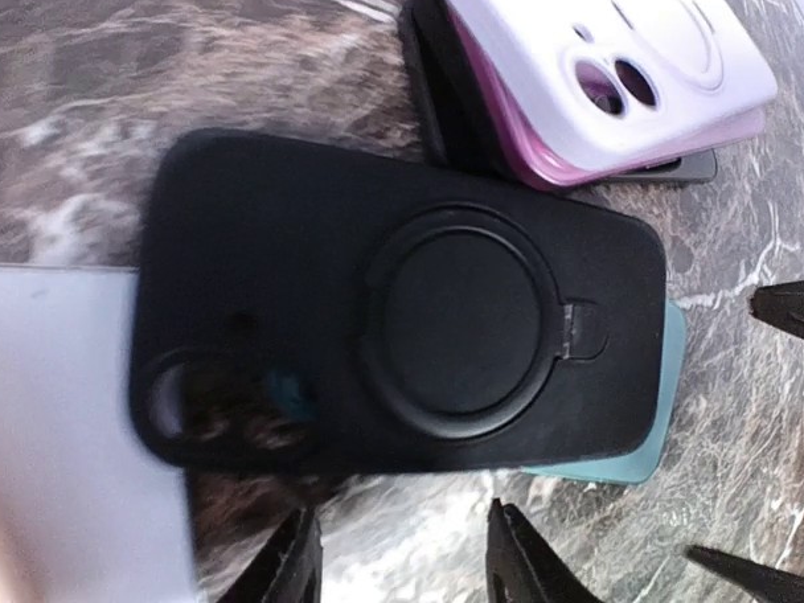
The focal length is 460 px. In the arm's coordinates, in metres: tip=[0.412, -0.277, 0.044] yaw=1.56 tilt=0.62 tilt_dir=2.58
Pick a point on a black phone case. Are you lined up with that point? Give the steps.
Black phone case: pixel (459, 321)
Where the gripper would land if lowered vertically: (371, 493)
Offset right in the image ≈ 0.016 m
Offset up in the image ≈ 0.047 m
Image right, in the arm's axes = (cos(yaw), sin(yaw)) = (cos(1.56), sin(1.56)) = (0.011, 1.000)
Image up, in the arm's axes = (-sin(yaw), cos(yaw)) = (-1.000, 0.011)
Move = offset right * image right + offset up * image up = 0.016 * (0.011, 1.000) + 0.047 * (-1.000, 0.011) = (-0.047, 0.017) m
Target = tip + move = (0.412, -0.277) + (-0.047, 0.017) = (0.365, -0.260) m
Length of the move = sqrt((-0.047)^2 + 0.017^2) = 0.050 m
Lined up (within 0.02 m)? 0.050 >= 0.02, so no
